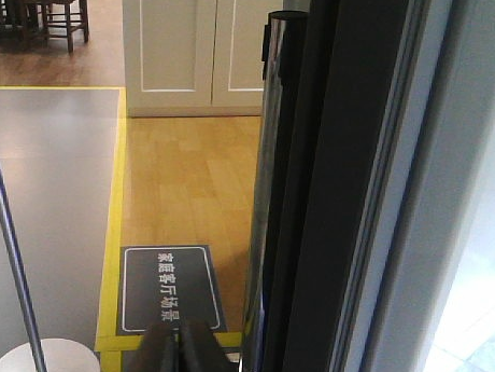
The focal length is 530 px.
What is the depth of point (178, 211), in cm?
212.6
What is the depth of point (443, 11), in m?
0.251
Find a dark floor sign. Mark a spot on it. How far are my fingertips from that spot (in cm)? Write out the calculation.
Where the fingertips would meet: at (177, 358), depth ≈ 12.0 cm
Dark floor sign: at (169, 285), depth ≈ 170.4 cm
Ahead = object depth - fingertip depth = 170.4 - 12.0 = 158.4 cm
Right of the fingertips ≈ -2.2 cm
Down from the fingertips ≈ 16.2 cm
Straight-line distance = sqrt(ahead^2 + right^2 + down^2) = sqrt(158.4^2 + (-2.2)^2 + 16.2^2) = 159.2 cm
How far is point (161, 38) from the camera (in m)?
2.913
